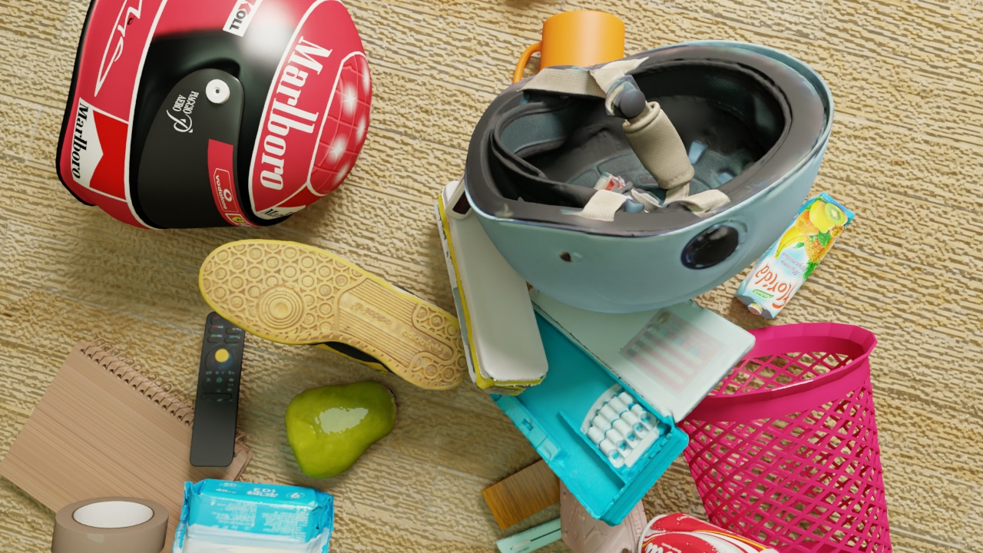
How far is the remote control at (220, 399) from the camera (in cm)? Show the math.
Edge pixels: (223, 317), (208, 467)
Actual size across the line of sight: about 14.8 cm
Size in pixels = sqrt((223 - 208)^2 + (467 - 317)^2) = 151 px
Focal length: about 700 px
Depth = focal length * actual size / size in pixels = 700 * 14.8 / 151 = 68.6 cm
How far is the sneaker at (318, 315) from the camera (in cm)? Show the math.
Edge pixels: (199, 267), (463, 351)
Actual size across the line of sight: about 25.1 cm
Size in pixels = sqrt((463 - 199)^2 + (351 - 267)^2) = 277 px
Depth = focal length * actual size / size in pixels = 700 * 25.1 / 277 = 63.4 cm
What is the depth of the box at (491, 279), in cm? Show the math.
Edge pixels: (458, 181), (513, 395)
Actual size across the line of sight: about 19.7 cm
Size in pixels = sqrt((513 - 458)^2 + (395 - 181)^2) = 221 px
Depth = focal length * actual size / size in pixels = 700 * 19.7 / 221 = 62.4 cm
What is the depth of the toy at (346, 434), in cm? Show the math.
Edge pixels: (284, 420), (395, 420)
Actual size across the line of sight: about 10.7 cm
Size in pixels = 395 - 284 = 111 px
Depth = focal length * actual size / size in pixels = 700 * 10.7 / 111 = 67.5 cm
